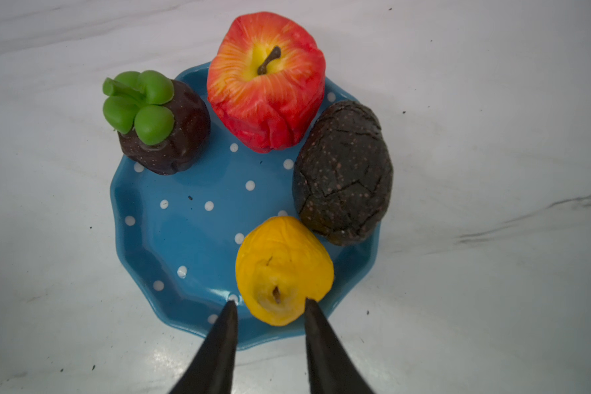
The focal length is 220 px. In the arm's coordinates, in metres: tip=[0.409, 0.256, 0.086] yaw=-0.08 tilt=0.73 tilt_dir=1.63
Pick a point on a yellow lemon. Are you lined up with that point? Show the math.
Yellow lemon: pixel (285, 271)
Where the gripper would land if it went straight down: (274, 308)
Error right in the image ≈ 0.006 m
Error up in the image ≈ 0.017 m
Image right, in the arm's axes = (cos(yaw), sin(yaw)) = (cos(-0.08), sin(-0.08)) = (0.997, -0.080)
Image up, in the arm's axes = (-sin(yaw), cos(yaw)) = (0.080, 0.997)
Move = error right * image right + error up * image up = 0.006 * (0.997, -0.080) + 0.017 * (0.080, 0.997) = (0.007, 0.016) m
Goal = tip + move = (0.409, 0.256) + (0.007, 0.016) = (0.416, 0.272) m
Length of the move = sqrt(0.007^2 + 0.016^2) = 0.017 m
Lined up (within 0.02 m)? 0.017 < 0.02, so yes
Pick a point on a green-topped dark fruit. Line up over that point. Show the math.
Green-topped dark fruit: pixel (155, 110)
Where the gripper would land if it went straight down: (274, 308)
Error right in the image ≈ -0.067 m
Error up in the image ≈ 0.097 m
Image right, in the arm's axes = (cos(yaw), sin(yaw)) = (cos(-0.08), sin(-0.08)) = (0.997, -0.080)
Image up, in the arm's axes = (-sin(yaw), cos(yaw)) = (0.080, 0.997)
Move = error right * image right + error up * image up = -0.067 * (0.997, -0.080) + 0.097 * (0.080, 0.997) = (-0.059, 0.102) m
Goal = tip + move = (0.409, 0.256) + (-0.059, 0.102) = (0.350, 0.358) m
Length of the move = sqrt((-0.059)^2 + 0.102^2) = 0.118 m
Lined up before moving (within 0.02 m)? 0.118 >= 0.02, so no
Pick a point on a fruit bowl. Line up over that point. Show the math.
Fruit bowl: pixel (185, 216)
Where the gripper would land if it went straight down: (274, 308)
Error right in the image ≈ -0.074 m
Error up in the image ≈ 0.049 m
Image right, in the arm's axes = (cos(yaw), sin(yaw)) = (cos(-0.08), sin(-0.08)) = (0.997, -0.080)
Image up, in the arm's axes = (-sin(yaw), cos(yaw)) = (0.080, 0.997)
Move = error right * image right + error up * image up = -0.074 * (0.997, -0.080) + 0.049 * (0.080, 0.997) = (-0.070, 0.055) m
Goal = tip + move = (0.409, 0.256) + (-0.070, 0.055) = (0.339, 0.311) m
Length of the move = sqrt((-0.070)^2 + 0.055^2) = 0.089 m
Lined up before moving (within 0.02 m)? 0.089 >= 0.02, so no
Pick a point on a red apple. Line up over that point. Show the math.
Red apple: pixel (267, 69)
Where the gripper would land if it went straight down: (274, 308)
Error right in the image ≈ -0.002 m
Error up in the image ≈ 0.109 m
Image right, in the arm's axes = (cos(yaw), sin(yaw)) = (cos(-0.08), sin(-0.08)) = (0.997, -0.080)
Image up, in the arm's axes = (-sin(yaw), cos(yaw)) = (0.080, 0.997)
Move = error right * image right + error up * image up = -0.002 * (0.997, -0.080) + 0.109 * (0.080, 0.997) = (0.007, 0.109) m
Goal = tip + move = (0.409, 0.256) + (0.007, 0.109) = (0.416, 0.365) m
Length of the move = sqrt(0.007^2 + 0.109^2) = 0.109 m
Lined up before moving (within 0.02 m)? 0.109 >= 0.02, so no
